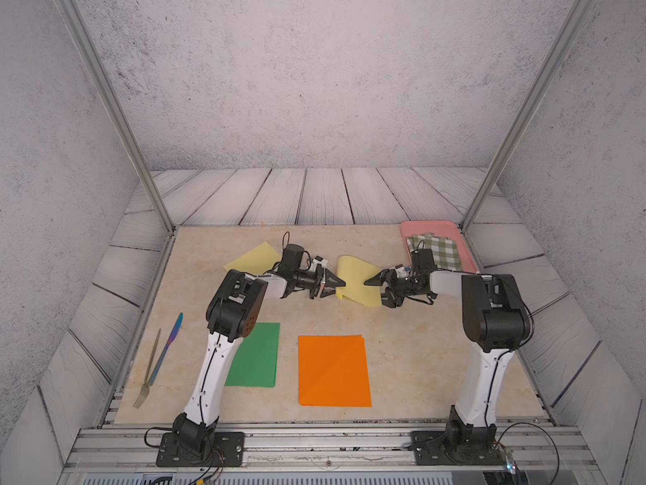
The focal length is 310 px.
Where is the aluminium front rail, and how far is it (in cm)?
(279, 454), 74.1 cm
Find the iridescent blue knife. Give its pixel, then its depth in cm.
(175, 331), 94.9 cm
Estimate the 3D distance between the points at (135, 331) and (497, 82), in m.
1.307
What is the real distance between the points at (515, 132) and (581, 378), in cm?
69.8
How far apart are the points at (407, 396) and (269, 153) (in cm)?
83.4
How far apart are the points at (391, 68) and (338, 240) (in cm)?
58.1
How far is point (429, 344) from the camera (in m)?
0.929
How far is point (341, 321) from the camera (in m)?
0.971
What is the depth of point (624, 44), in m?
0.653
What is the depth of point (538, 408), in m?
0.812
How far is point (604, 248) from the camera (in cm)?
69.9
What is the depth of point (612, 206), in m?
0.680
